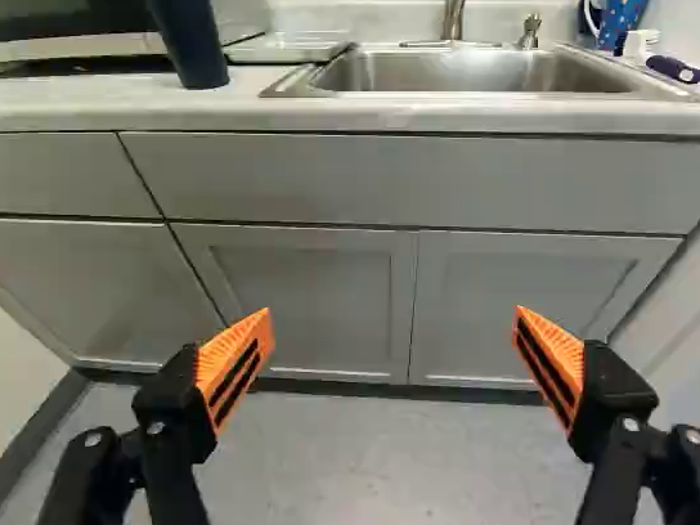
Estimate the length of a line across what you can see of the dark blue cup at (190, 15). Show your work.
True size ≈ 7.7 cm
Endpoints: (157, 24), (212, 10)
Size in pixels = √((212 − 157)² + (24 − 10)²) = 57 px
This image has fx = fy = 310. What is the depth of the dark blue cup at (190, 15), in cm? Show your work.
Depth = focal length × true size / size in pixels = 310 × 7.7 / 57 = 41.9 cm
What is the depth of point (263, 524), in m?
0.73
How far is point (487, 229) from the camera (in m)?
0.54
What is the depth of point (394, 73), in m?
0.80
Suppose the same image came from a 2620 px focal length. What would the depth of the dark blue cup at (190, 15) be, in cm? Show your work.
Depth = focal length × true size / size in pixels = 2620 × 7.7 / 57 = 353.9 cm
